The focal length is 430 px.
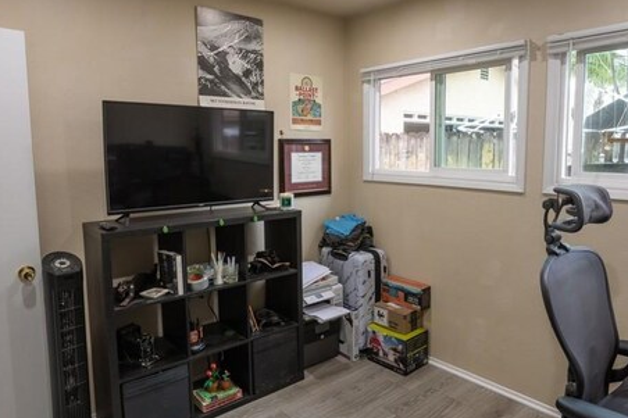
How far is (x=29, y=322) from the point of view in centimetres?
221

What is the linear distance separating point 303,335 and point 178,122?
1.55m

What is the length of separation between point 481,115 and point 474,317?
132 centimetres

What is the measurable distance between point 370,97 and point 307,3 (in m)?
0.82

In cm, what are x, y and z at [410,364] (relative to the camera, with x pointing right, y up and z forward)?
(66, -105, 289)

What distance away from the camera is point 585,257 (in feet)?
5.39

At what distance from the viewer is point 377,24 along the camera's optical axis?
10.4ft

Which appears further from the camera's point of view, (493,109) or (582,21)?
(493,109)

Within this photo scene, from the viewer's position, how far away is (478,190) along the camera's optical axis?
8.51ft

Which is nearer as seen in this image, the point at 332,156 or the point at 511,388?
the point at 511,388

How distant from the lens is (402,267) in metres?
3.20

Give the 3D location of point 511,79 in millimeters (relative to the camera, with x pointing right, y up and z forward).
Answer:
(1196, 781, 2438)

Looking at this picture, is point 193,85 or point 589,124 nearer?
point 589,124

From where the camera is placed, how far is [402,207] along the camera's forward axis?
3143 millimetres

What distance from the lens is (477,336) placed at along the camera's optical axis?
8.90ft

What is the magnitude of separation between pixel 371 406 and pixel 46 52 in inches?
102

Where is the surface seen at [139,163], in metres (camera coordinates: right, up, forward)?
(-0.87, 0.24, 2.30)

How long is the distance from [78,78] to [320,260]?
77.7 inches

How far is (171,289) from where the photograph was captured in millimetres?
2378

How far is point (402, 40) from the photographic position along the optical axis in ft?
9.78

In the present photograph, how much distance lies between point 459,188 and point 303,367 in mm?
1556

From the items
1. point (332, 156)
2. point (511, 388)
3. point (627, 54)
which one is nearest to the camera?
point (627, 54)

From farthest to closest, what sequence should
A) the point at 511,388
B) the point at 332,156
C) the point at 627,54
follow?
the point at 332,156
the point at 511,388
the point at 627,54
